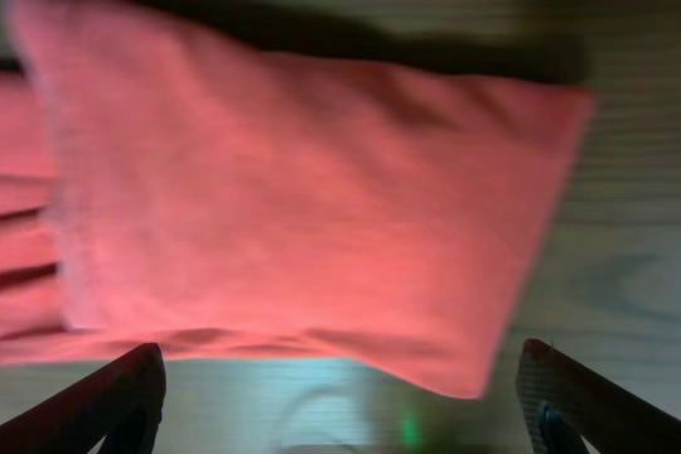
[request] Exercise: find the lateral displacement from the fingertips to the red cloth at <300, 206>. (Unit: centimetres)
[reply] left: 1.4 centimetres
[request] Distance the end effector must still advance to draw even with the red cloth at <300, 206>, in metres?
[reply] 0.064 metres
